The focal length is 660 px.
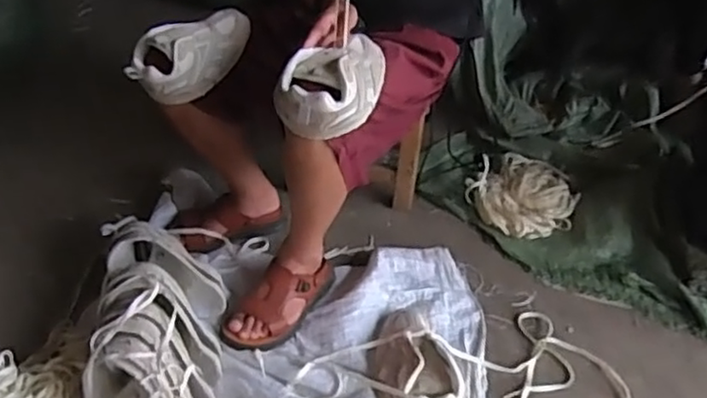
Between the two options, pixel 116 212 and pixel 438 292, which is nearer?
pixel 438 292

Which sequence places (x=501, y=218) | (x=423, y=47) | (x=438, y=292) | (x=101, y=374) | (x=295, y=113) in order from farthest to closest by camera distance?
1. (x=501, y=218)
2. (x=438, y=292)
3. (x=423, y=47)
4. (x=101, y=374)
5. (x=295, y=113)

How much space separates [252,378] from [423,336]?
341 millimetres

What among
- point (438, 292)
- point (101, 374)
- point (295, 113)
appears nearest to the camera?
point (295, 113)

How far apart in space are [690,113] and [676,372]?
1138 mm

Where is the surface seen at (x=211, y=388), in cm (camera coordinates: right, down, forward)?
(-26.9, 35.5, 124.6)

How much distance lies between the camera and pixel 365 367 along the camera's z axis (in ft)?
4.364

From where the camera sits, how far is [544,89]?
7.551 feet

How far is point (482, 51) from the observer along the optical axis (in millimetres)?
2135

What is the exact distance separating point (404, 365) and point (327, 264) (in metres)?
0.365

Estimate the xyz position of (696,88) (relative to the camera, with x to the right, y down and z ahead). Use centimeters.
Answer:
(106.9, -35.6, 224.6)

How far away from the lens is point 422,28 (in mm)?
1317

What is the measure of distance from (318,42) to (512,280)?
78.7 centimetres

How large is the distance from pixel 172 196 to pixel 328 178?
72.5 cm

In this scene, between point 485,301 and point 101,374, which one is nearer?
point 101,374

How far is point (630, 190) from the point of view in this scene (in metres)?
1.860

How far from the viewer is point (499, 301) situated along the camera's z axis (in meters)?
1.531

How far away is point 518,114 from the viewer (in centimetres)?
211.7

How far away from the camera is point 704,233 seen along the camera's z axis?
5.711 feet

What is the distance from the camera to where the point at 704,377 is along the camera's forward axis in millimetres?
1440

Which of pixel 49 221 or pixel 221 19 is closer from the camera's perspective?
pixel 221 19

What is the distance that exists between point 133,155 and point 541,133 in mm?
1245

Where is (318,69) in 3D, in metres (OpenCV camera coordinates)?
(-0.056, -0.200, 1.015)
